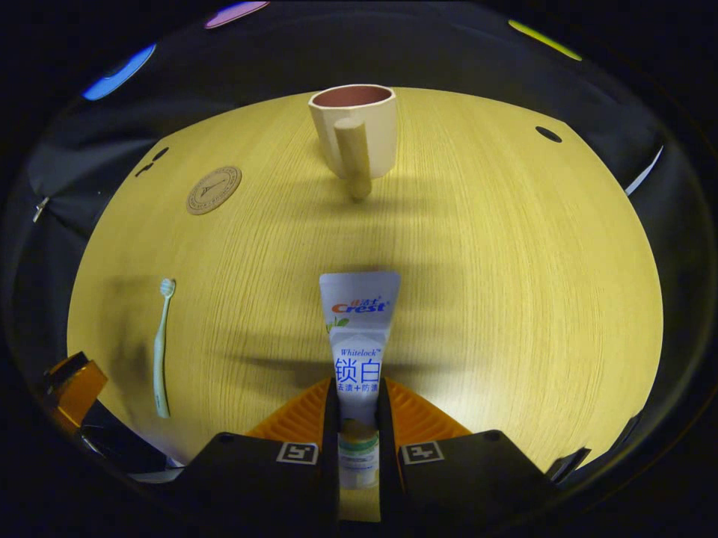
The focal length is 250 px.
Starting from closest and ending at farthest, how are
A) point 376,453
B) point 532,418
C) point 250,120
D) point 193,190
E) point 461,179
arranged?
point 376,453 → point 532,418 → point 461,179 → point 193,190 → point 250,120

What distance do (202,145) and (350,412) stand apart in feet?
1.748

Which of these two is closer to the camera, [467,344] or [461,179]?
[467,344]

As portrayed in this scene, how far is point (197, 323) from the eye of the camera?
192mm

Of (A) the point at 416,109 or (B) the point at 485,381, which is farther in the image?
(A) the point at 416,109

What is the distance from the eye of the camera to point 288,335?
0.592ft

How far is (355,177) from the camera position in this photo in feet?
0.653

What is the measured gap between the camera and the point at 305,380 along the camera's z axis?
0.540ft

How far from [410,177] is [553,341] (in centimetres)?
23.4

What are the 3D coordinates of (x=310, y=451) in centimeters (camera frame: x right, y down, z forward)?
(-1.6, 7.0, 5.8)

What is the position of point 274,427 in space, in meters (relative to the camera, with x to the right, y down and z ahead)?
(-0.036, 0.076, 0.077)

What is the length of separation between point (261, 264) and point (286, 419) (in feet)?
0.523

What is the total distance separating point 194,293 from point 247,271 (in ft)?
0.230

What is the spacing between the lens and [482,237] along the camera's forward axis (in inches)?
7.85

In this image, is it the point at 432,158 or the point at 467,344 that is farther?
the point at 432,158

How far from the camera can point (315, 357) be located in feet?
0.562

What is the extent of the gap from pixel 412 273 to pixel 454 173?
0.480ft

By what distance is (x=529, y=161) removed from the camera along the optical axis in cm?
24.2

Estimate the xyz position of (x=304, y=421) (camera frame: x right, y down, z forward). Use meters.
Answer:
(-0.024, 0.077, 0.085)

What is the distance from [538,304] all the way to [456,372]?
0.332 ft

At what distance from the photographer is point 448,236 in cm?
20.3

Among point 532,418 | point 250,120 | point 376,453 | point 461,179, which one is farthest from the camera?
point 250,120

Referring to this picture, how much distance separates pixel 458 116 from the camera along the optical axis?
29.4 cm
